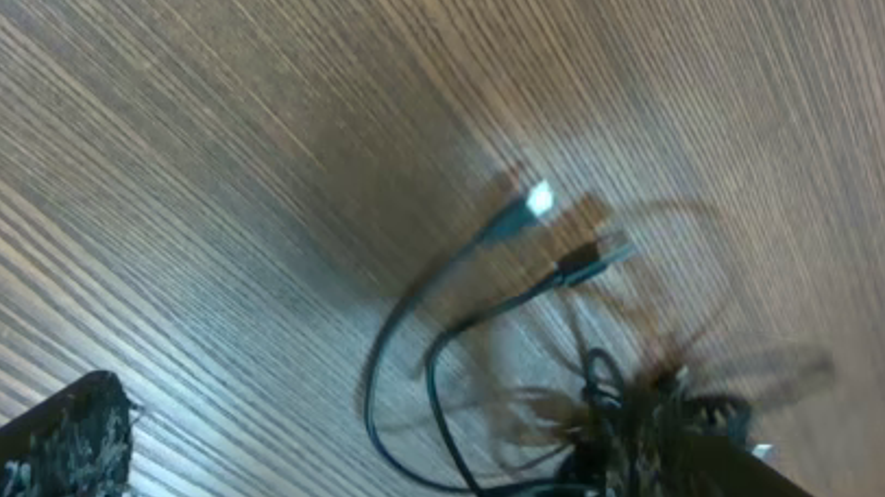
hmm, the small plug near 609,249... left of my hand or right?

right

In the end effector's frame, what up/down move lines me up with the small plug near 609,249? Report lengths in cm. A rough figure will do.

down: 8 centimetres

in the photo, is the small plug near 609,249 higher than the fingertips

yes

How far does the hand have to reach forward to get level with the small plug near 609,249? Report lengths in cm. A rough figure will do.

17 centimetres

